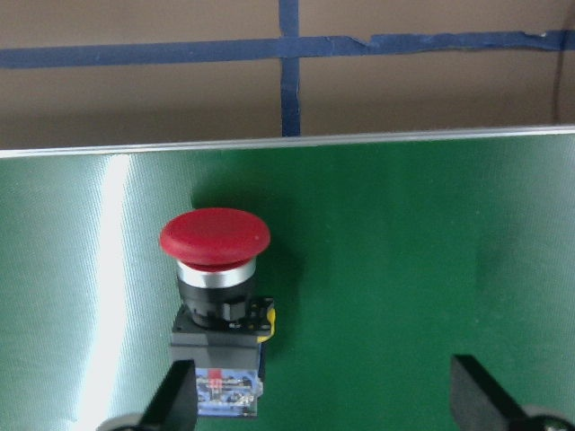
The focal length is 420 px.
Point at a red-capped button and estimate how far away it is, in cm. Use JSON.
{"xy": [208, 238], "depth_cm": 14.7}
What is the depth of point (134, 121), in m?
0.23
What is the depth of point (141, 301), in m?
0.18
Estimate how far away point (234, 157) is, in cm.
16.1
